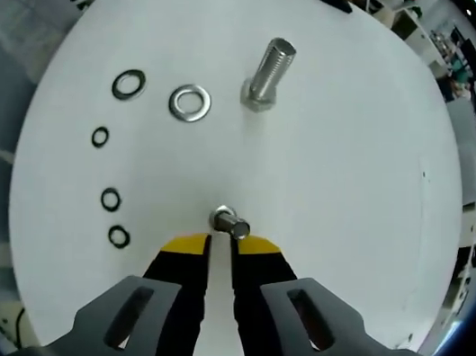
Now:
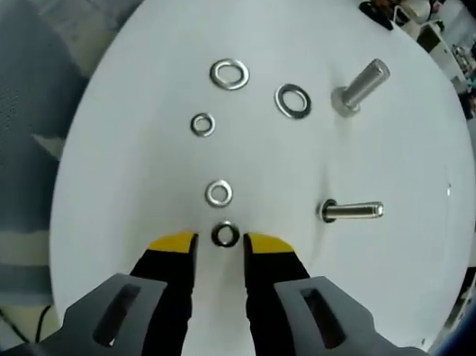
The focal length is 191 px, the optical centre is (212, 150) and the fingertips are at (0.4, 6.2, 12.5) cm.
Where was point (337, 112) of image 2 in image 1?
[247, 108]
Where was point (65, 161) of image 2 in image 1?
[16, 173]
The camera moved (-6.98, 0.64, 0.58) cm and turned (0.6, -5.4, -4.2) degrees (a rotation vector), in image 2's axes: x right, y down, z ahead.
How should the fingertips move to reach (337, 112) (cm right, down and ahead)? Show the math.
Same point in image 1: (247, 108)
Lens distortion: too large to triangulate
Depth ≈ 15.3 cm
Right of the camera ≈ 12.0 cm
Down from the camera ≈ -3.6 cm
From the fingertips = (right, down, depth) − fingertips = (12.0, -3.6, 15.3) − (0.4, 6.2, 12.5) = (11.6, -9.8, 2.8) cm
Is that point where the fingertips would close? no
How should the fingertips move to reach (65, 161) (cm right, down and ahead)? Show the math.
Same point in image 1: (16, 173)
Lens distortion: too large to triangulate
Depth ≈ 13.6 cm
Right of the camera ≈ -13.5 cm
Down from the camera ≈ 1.0 cm
From the fingertips = (right, down, depth) − fingertips = (-13.5, 1.0, 13.6) − (0.4, 6.2, 12.5) = (-13.9, -5.2, 1.1) cm
Is that point where the fingertips would close? no
